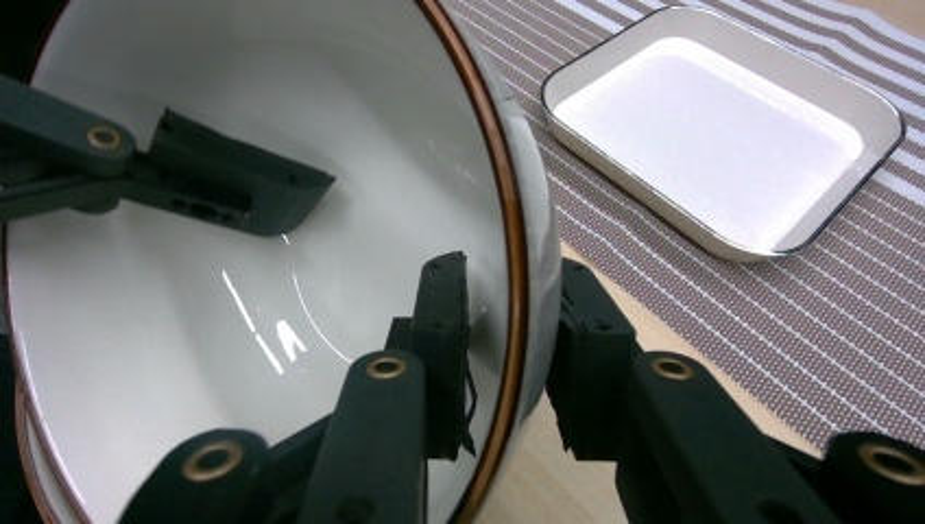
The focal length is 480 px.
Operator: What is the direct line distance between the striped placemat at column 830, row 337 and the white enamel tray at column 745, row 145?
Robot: 113 mm.
